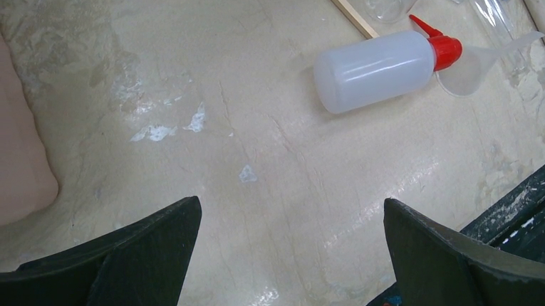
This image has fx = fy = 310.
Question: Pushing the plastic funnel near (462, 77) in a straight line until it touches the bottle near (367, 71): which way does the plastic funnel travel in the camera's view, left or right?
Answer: left

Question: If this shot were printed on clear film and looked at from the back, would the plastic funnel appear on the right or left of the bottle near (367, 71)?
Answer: left

